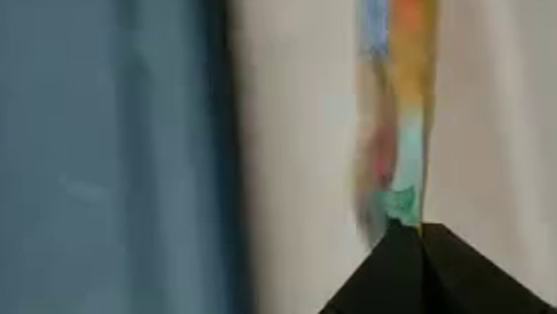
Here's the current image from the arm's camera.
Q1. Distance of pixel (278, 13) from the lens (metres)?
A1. around 0.346 m

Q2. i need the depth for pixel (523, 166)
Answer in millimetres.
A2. around 247 mm

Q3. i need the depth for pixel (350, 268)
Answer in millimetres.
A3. around 300 mm

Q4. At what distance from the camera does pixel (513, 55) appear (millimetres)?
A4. around 254 mm

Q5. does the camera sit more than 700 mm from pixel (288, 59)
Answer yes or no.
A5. no

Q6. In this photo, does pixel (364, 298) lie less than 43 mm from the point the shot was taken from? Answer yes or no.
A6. no

